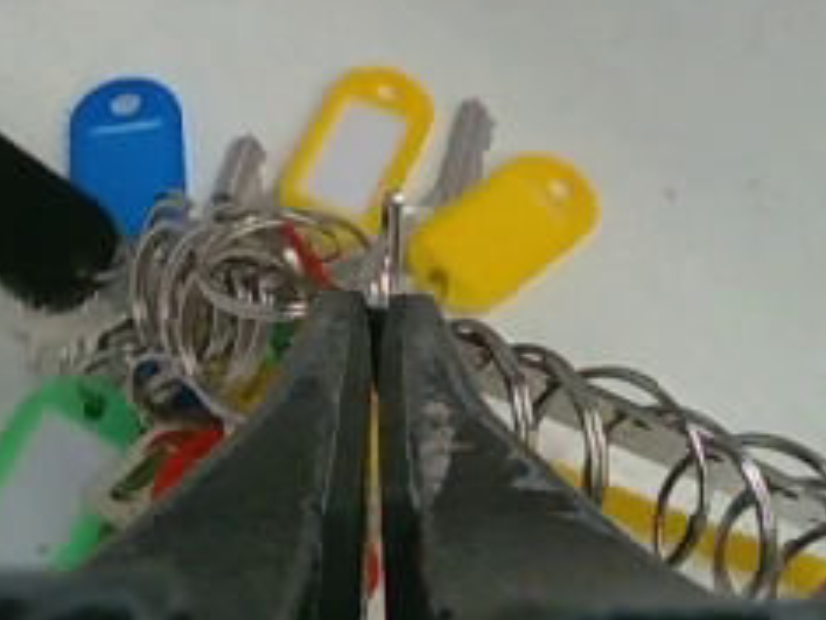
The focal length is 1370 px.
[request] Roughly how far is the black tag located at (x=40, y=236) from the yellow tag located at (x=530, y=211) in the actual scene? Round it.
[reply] About 10 centimeters.
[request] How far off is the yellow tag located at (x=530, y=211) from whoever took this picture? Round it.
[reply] I'd estimate 27 centimeters.
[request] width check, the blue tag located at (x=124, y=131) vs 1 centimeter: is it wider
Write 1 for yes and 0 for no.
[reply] 1
